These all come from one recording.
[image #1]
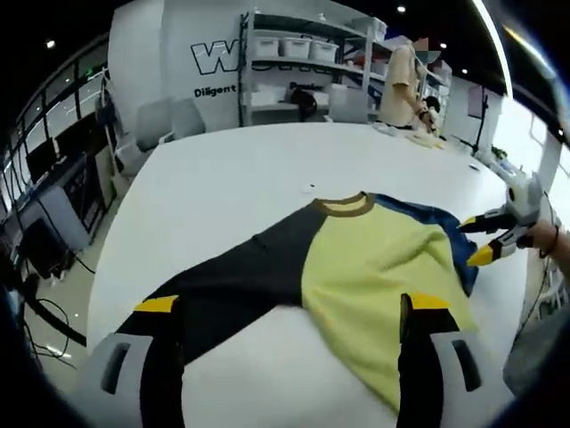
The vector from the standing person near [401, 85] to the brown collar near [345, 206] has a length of 130.1cm.
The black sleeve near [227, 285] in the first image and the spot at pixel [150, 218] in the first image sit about 25.0cm from each other.
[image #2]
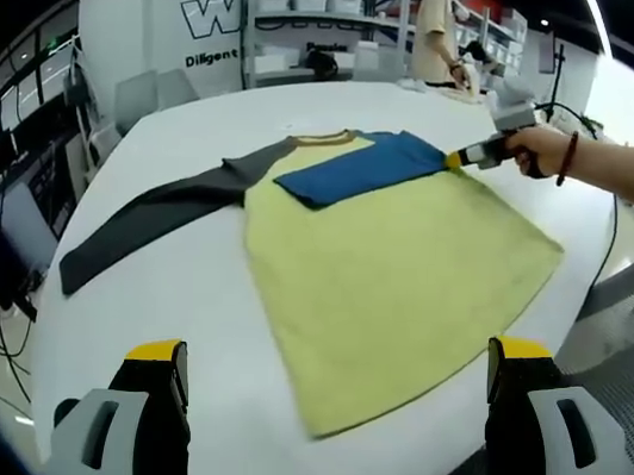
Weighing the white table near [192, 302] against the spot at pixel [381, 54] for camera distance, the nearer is the white table near [192, 302].
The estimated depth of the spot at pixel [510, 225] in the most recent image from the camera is 26.9cm.
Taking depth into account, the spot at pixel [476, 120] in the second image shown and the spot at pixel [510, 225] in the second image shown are 63.3cm apart.
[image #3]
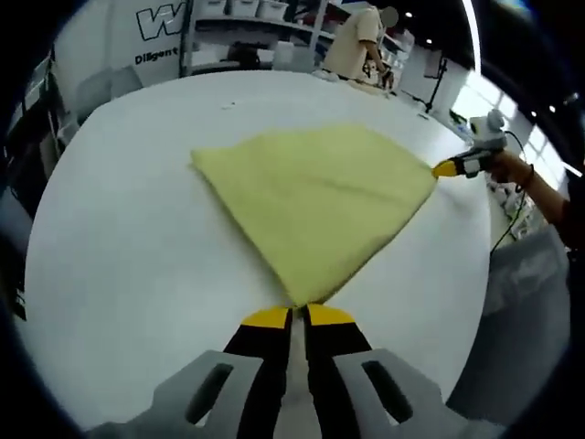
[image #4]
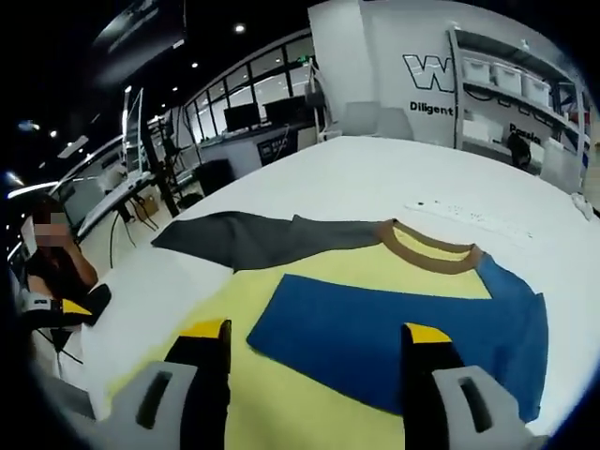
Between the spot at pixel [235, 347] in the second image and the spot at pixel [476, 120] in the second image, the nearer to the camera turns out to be the spot at pixel [235, 347] in the second image.
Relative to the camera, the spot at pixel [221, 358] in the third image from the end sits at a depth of 16.5cm.
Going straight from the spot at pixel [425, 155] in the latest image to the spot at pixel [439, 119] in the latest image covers 186.4cm.
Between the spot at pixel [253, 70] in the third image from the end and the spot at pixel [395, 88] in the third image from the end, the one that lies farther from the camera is the spot at pixel [253, 70] in the third image from the end.
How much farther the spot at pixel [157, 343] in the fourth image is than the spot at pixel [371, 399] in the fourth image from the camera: 4.7cm.
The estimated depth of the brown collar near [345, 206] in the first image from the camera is 35.9cm.
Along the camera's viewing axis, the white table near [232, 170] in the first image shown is 46.6cm out.
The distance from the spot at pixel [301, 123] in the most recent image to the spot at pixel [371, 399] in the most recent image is 252.9cm.
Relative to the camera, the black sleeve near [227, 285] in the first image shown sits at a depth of 20.9cm.
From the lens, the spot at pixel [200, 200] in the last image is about 238.1cm away.
